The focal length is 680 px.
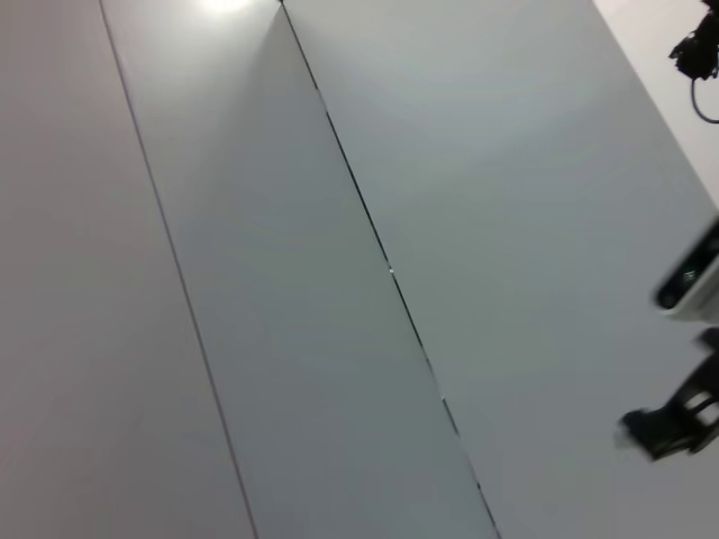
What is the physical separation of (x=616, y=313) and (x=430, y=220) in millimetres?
295

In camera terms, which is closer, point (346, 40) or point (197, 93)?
point (197, 93)

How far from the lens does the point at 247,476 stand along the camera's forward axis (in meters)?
0.620

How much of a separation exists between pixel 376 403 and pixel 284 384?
166 millimetres

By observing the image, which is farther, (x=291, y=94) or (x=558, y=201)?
(x=291, y=94)

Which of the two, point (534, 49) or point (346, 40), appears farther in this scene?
point (346, 40)

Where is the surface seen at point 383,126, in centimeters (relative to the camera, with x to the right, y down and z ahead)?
(5.0, -23.4, 109.2)

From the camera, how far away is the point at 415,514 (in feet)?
2.624

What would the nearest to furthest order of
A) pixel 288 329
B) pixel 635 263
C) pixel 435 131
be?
1. pixel 288 329
2. pixel 635 263
3. pixel 435 131

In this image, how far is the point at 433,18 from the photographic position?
1077 mm

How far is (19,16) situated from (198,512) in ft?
1.656

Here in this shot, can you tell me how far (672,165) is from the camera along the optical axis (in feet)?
2.921

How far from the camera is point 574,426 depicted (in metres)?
0.903

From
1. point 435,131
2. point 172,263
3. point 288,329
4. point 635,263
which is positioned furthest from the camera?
point 435,131

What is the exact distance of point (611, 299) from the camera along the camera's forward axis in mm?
901

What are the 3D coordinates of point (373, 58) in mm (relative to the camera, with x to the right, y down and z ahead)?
(35, -349, 1119)

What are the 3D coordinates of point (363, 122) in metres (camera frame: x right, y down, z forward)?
(0.018, -0.243, 1.111)

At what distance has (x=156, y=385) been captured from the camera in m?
0.590

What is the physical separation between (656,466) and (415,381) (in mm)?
317

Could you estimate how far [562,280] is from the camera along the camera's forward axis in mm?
934

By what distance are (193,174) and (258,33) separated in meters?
0.423

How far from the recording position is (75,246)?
23.56 inches

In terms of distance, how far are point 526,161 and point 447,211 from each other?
13.3cm
